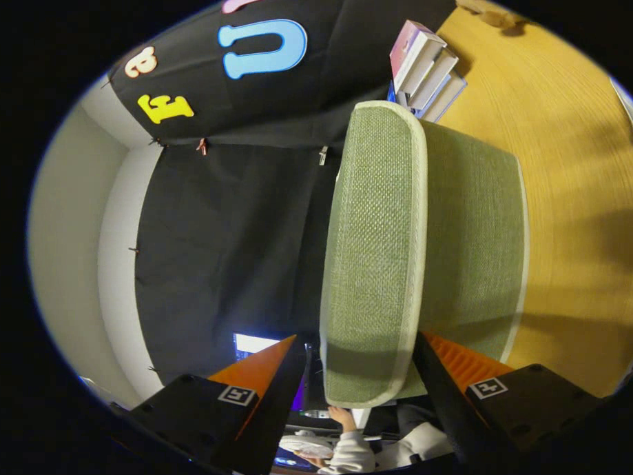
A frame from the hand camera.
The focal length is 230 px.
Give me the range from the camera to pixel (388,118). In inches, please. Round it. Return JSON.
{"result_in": 5}
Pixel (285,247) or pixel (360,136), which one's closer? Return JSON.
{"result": "pixel (360,136)"}
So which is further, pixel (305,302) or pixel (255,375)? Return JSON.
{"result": "pixel (305,302)"}
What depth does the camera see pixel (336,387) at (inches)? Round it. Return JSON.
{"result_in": 5}
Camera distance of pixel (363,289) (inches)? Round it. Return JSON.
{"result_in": 5}
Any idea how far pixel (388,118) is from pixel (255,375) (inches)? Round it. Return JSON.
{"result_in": 7}
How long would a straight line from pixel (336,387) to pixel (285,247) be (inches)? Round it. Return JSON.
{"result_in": 38}
